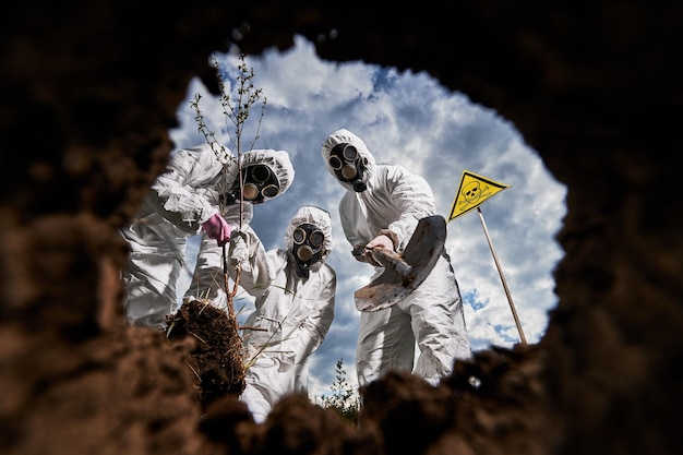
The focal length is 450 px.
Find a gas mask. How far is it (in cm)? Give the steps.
Position in the image: (307, 247)
Endpoints: (302, 277), (310, 224)
Apparent size = √((310 − 302)² + (277 − 224)²) = 54 px
Physical size ≈ 28.3 cm
Distance from the camera = focal length × physical size ÷ apparent size = 450 × 28.3 ÷ 54 = 235.8 cm
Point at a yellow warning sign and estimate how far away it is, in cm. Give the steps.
Position in the image: (474, 192)
Endpoints: (448, 216), (492, 180)
Apparent size = √((492 − 448)² + (216 − 180)²) = 57 px
Physical size ≈ 26.0 cm
Distance from the camera = focal length × physical size ÷ apparent size = 450 × 26.0 ÷ 57 = 205.3 cm
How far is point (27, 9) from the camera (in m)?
0.48
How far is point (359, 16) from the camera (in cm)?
58.1
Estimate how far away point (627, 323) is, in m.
0.49
